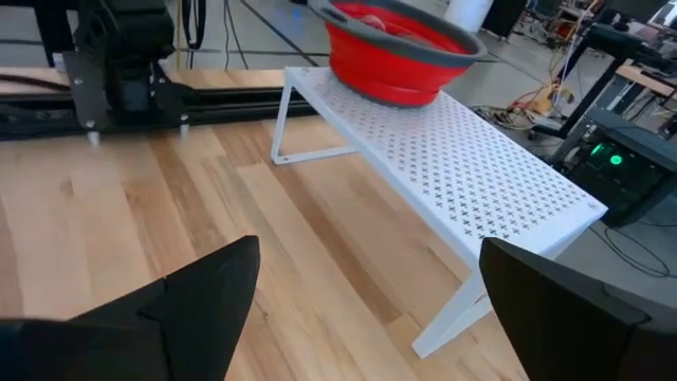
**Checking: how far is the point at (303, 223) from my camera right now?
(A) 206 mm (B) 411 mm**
B

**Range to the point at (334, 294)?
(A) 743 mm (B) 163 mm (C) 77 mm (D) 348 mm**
D

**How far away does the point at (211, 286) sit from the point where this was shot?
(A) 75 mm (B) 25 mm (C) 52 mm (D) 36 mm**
A

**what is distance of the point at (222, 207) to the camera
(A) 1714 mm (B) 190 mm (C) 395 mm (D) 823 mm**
C

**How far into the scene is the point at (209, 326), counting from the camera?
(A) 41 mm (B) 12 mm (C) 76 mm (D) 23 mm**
C

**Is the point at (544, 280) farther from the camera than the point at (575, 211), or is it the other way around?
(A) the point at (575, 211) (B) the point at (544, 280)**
A

